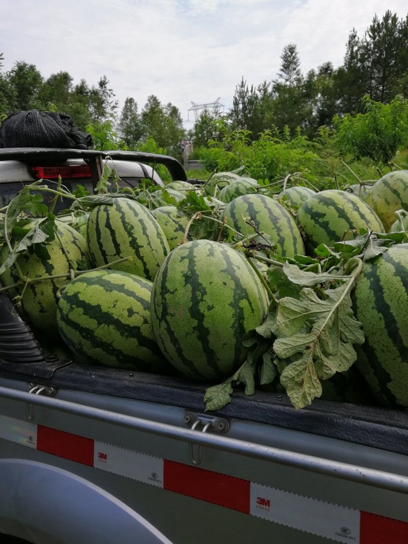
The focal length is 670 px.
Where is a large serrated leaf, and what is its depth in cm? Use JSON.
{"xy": [315, 340], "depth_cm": 123.1}
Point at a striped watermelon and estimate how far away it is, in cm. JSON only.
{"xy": [205, 308], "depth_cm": 131.3}
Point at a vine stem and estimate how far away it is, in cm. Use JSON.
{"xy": [347, 290], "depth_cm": 125.5}
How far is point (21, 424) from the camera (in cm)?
140.3
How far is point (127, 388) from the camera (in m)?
1.30
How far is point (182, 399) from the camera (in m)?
1.26
